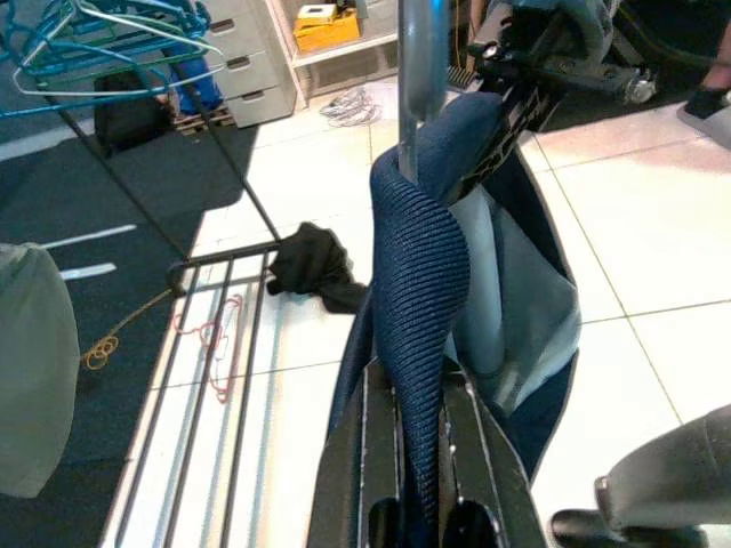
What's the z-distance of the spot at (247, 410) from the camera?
1.103 metres
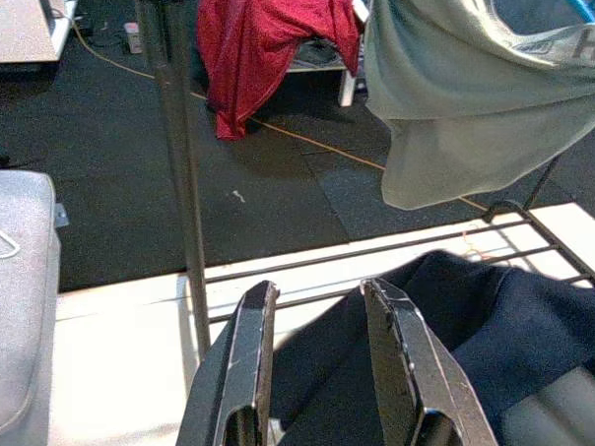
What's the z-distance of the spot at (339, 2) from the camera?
1.401 metres
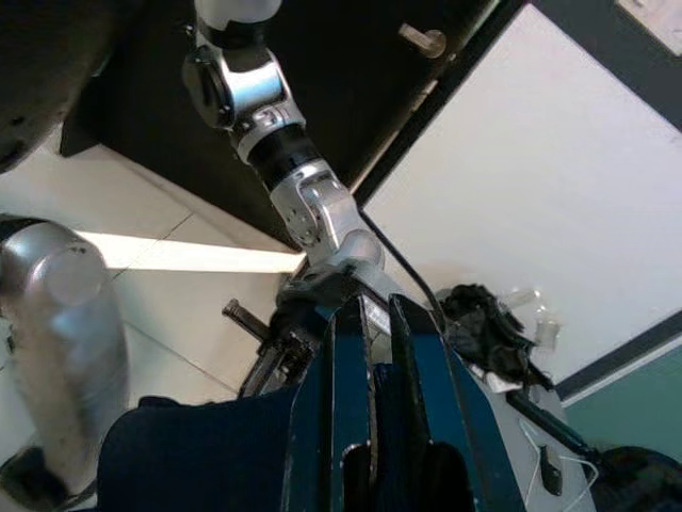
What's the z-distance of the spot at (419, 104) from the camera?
1.061 metres
